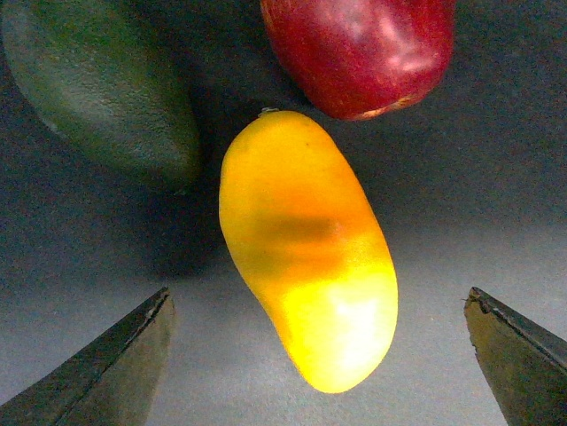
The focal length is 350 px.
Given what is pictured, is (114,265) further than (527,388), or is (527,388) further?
(114,265)

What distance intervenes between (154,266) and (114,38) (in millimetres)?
106

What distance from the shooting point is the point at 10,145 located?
0.174 meters

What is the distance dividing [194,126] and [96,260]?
8.8 cm

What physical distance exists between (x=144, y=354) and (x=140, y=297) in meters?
0.107

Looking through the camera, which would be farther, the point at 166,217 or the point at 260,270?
the point at 166,217

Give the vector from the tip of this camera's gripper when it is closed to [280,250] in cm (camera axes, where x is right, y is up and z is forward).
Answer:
(-0.9, 1.0, 2.9)

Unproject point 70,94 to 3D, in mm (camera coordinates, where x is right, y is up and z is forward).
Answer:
(-74, 42, 121)

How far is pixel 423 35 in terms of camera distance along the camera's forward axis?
12.1 centimetres

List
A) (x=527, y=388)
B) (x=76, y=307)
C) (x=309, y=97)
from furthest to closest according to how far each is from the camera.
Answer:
(x=76, y=307) → (x=309, y=97) → (x=527, y=388)

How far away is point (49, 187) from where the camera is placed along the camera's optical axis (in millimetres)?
176

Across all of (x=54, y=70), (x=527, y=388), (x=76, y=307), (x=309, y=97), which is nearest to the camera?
(x=527, y=388)

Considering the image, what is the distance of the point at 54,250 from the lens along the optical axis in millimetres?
178

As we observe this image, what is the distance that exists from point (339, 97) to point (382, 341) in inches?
3.77

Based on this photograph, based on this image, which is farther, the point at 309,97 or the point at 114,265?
the point at 114,265

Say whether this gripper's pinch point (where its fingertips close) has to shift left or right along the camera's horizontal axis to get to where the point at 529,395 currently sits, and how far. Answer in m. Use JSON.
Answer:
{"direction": "right", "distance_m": 0.045}

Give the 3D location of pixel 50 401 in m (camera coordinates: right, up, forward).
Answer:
(-0.041, -0.032, 0.062)

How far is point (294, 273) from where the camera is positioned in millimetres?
129

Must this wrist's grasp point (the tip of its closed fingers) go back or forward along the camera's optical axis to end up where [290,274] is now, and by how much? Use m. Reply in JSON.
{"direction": "forward", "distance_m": 0.029}

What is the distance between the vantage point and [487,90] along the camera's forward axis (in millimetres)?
194

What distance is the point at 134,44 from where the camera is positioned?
0.128 metres

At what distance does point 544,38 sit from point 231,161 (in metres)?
0.191

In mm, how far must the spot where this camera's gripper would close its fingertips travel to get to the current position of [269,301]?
39

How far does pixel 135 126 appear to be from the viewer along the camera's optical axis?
0.130 m

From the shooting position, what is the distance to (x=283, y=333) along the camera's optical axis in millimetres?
138

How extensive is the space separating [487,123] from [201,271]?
0.578ft

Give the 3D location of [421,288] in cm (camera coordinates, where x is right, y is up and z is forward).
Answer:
(7.5, -3.9, 19.3)
